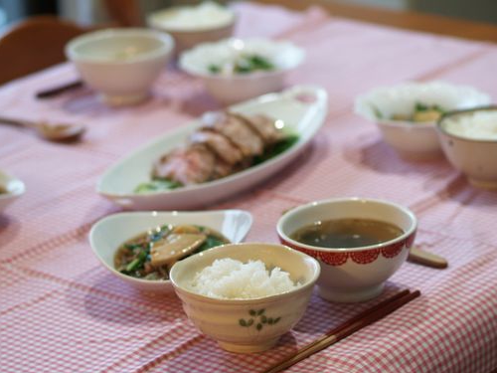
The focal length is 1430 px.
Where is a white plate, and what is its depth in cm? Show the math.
Position in the image: (200, 195)
Edge pixels: (106, 197), (327, 107)
Size in the image = √((327 − 106)² + (197 − 107)²) = 239 px
Physical size ≈ 23.2 cm
Depth = focal length × physical size ÷ size in the image = 1430 × 23.2 ÷ 239 = 138.8 cm
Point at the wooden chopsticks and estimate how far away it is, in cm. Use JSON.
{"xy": [337, 333], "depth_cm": 109.2}
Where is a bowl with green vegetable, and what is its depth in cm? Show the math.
Position in the image: (161, 243)
Edge pixels: (95, 255), (250, 223)
Size in the image = √((250 − 95)² + (255 − 223)²) = 158 px
Physical size ≈ 13.4 cm
Depth = focal length × physical size ÷ size in the image = 1430 × 13.4 ÷ 158 = 121.3 cm
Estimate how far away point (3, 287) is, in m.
1.222
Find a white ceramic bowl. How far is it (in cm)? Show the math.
Position in the image: (147, 221)
Edge pixels: (91, 247), (250, 219)
Size in the image = √((250 − 91)² + (247 − 219)²) = 161 px
Physical size ≈ 13.8 cm
Depth = focal length × physical size ÷ size in the image = 1430 × 13.8 ÷ 161 = 122.6 cm
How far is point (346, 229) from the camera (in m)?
1.170
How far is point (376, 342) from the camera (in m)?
1.086
